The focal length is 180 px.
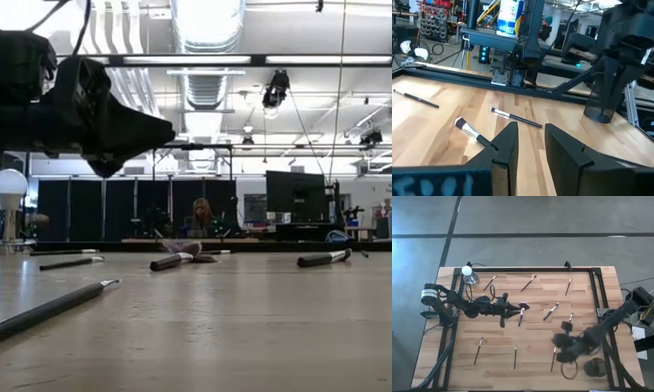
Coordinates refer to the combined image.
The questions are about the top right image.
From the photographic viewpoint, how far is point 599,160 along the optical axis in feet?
0.208

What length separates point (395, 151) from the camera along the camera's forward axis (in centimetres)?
25.9

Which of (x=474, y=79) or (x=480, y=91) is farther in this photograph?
(x=474, y=79)

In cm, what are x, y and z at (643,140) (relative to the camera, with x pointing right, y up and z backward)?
(31.3, -11.0, -46.5)

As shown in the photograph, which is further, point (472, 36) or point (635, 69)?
point (472, 36)

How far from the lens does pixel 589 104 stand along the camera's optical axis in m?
0.530

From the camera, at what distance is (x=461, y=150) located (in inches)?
11.45

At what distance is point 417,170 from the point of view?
0.035 metres

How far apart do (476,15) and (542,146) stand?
803mm

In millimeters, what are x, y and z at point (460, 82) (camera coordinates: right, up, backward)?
(-203, 51, -571)

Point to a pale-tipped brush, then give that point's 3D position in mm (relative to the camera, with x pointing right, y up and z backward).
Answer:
(474, 130), at (-97, -65, -346)

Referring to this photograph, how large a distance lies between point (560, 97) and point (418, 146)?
0.453 metres

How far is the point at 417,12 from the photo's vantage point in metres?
3.918

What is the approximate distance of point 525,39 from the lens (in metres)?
0.519

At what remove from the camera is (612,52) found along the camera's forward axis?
1.059 feet

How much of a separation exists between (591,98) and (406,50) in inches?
122.75

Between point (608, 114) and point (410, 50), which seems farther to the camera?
point (410, 50)

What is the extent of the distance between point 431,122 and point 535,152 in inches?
8.43
